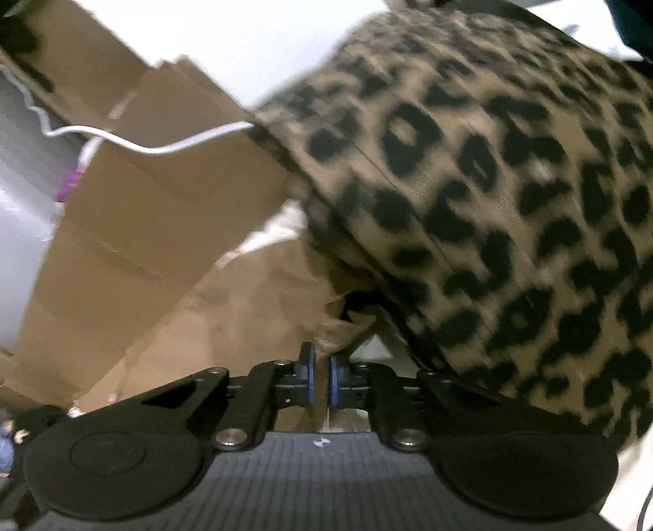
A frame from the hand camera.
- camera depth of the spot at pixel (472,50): 92 mm
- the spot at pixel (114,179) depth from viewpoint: 259 mm
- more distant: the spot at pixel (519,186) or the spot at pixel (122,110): The spot at pixel (122,110)
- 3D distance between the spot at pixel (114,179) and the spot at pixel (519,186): 348 mm
